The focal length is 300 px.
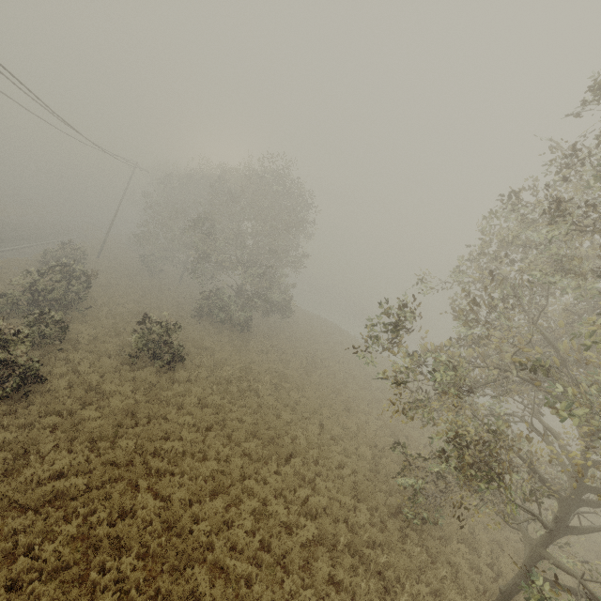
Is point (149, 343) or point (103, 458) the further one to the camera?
point (149, 343)

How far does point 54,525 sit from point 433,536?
466 inches

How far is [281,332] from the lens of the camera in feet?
97.6

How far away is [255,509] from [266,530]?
78 cm

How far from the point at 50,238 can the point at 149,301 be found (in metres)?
22.1

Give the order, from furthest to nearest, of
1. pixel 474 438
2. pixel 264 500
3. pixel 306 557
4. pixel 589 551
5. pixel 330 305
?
pixel 330 305
pixel 589 551
pixel 264 500
pixel 306 557
pixel 474 438

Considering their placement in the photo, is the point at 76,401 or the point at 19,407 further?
the point at 76,401

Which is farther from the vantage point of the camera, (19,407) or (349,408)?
(349,408)

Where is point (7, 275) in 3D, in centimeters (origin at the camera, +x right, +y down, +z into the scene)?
(-2043, -174, 2098)

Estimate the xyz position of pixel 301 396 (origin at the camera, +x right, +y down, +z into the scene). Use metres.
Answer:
(0.09, 5.95, 18.58)

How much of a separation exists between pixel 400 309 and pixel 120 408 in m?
11.0

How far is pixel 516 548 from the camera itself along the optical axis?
1177cm

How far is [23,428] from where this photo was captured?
31.4ft

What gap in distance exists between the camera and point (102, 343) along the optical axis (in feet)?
54.5

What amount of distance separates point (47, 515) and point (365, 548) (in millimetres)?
9125

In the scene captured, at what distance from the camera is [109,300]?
2248 cm

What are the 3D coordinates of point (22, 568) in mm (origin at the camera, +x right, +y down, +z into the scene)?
(-5780, 5566, 6238)

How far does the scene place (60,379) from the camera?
11.8 m

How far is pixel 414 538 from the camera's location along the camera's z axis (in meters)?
10.3

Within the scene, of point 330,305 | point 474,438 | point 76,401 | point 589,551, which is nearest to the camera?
point 474,438

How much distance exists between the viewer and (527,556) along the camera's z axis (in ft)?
27.1

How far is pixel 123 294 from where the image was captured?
975 inches
